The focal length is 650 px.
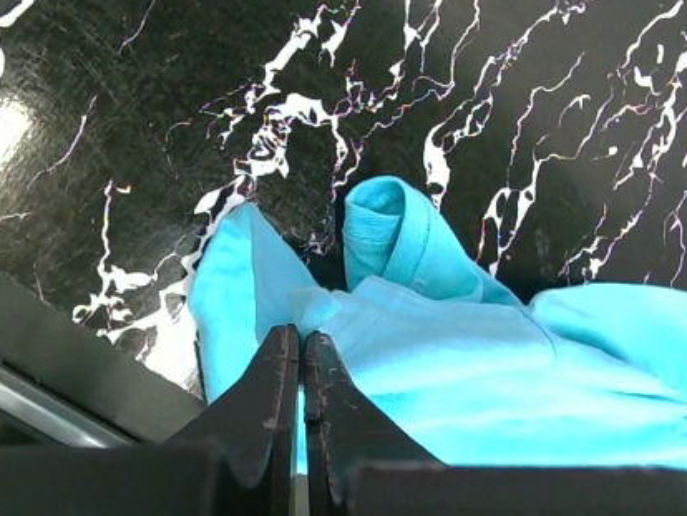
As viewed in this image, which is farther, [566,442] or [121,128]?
[566,442]

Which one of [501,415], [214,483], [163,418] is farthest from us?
[501,415]

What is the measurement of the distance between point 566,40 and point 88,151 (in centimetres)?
27.2

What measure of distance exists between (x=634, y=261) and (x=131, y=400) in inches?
12.34

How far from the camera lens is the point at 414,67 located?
34.7 centimetres

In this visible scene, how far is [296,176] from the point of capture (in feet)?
1.08

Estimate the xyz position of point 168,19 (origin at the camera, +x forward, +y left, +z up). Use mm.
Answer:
(299, 82, 112)

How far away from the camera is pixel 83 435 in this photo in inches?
12.02

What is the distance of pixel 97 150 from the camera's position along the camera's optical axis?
0.964 ft

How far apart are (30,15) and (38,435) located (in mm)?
191

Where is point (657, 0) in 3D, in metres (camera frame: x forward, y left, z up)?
(0.401, -0.191, 0.156)

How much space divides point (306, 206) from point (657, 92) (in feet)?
0.78

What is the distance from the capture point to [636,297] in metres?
0.41

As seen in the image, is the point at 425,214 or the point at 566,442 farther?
the point at 566,442

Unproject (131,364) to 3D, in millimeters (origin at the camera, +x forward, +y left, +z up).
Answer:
(310, 103, -52)

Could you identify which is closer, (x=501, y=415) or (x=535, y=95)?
(x=501, y=415)

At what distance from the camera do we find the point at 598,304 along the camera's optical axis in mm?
393

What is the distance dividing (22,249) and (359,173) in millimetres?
169

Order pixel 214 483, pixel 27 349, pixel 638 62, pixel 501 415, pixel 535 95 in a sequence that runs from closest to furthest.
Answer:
pixel 214 483
pixel 27 349
pixel 501 415
pixel 535 95
pixel 638 62

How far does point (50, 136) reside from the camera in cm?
28.6

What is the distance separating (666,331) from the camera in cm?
41.2

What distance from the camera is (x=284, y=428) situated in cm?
8.8

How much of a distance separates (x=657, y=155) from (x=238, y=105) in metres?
0.27
